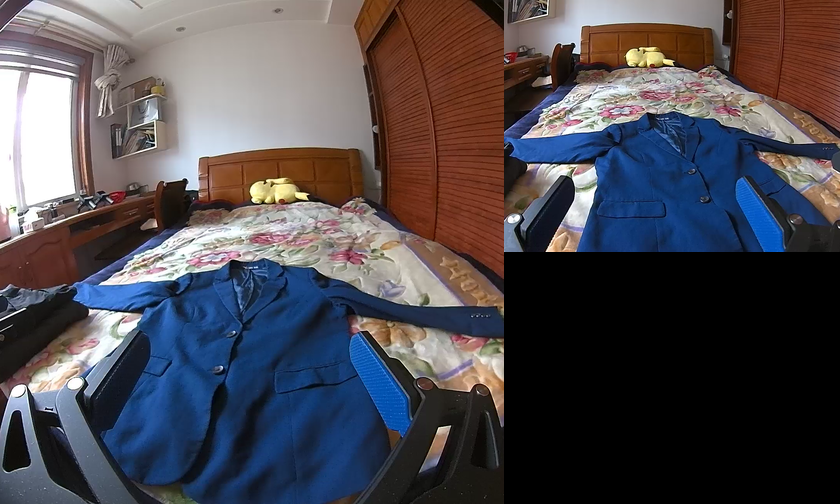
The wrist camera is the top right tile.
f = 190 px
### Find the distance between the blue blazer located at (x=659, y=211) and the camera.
About 33.0 cm

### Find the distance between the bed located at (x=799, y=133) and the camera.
About 62.3 cm

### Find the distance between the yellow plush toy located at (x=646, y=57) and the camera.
About 170.1 cm

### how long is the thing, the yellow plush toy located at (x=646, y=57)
About 36.6 cm

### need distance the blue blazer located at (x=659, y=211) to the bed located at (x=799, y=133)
About 66.3 cm

